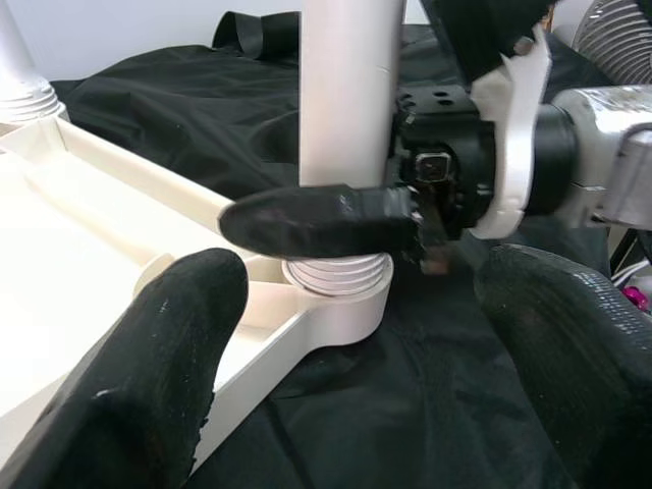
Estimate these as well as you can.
> How far would I have to move to get from the socket at [351, 318] to pixel [389, 360] in a straight line?
Roughly 38 mm in a straight line.
> Which is nearer to the camera, would you say: the socket at [351, 318] or pixel [100, 179]?
Should be the socket at [351, 318].
> is pixel [389, 360] nearer to camera compared to pixel [593, 99]
Answer yes or no.
No.
> What is the distance between the camera and pixel [588, 368]?
It's roughly 64 mm from the lens.
> Does the camera see pixel [207, 138] at a greater distance than pixel [599, 283]? Answer yes or no.
Yes.
> What's the camera depth reading for pixel [319, 212]?
It's about 143 mm away.
> I'd like to know the distance between pixel [593, 99] and pixel [319, 212].
Around 115 mm.
